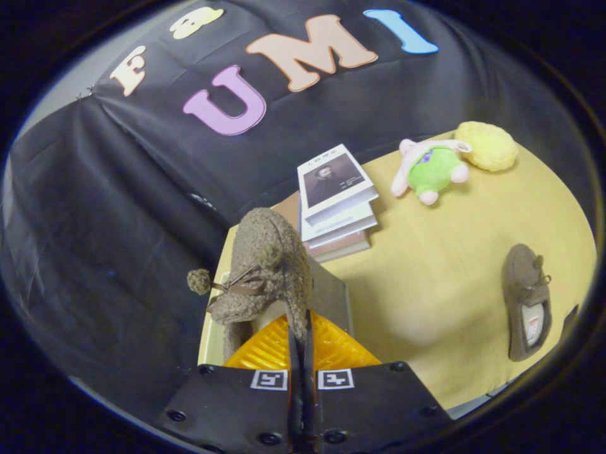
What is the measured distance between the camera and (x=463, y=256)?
302mm

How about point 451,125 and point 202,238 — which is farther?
point 202,238

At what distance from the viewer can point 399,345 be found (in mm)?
276

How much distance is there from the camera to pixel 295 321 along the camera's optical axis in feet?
0.382

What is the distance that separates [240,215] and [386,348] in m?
0.985

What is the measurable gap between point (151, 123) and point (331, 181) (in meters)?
0.889

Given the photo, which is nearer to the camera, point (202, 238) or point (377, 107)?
point (377, 107)

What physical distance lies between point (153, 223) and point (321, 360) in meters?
0.907

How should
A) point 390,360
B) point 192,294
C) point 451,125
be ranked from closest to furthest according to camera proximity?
point 390,360, point 451,125, point 192,294

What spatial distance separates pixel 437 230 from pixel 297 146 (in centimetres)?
63.6

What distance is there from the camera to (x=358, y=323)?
350 millimetres

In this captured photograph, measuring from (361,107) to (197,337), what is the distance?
3.974 feet

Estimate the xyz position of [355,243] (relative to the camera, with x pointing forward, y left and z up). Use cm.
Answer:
(43.2, -11.3, -3.9)

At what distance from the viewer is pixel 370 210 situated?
0.404 meters

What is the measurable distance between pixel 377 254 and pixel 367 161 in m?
0.541

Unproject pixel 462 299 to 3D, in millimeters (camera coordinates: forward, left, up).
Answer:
(258, -277, -140)

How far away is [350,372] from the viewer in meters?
0.062

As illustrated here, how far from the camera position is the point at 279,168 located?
0.865m

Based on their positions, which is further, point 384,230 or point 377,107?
point 377,107

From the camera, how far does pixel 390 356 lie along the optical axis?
27.1 centimetres

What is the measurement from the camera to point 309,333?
107 mm

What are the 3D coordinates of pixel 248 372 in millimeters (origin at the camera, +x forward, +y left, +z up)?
(63, 23, -69)

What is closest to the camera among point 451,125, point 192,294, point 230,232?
point 451,125
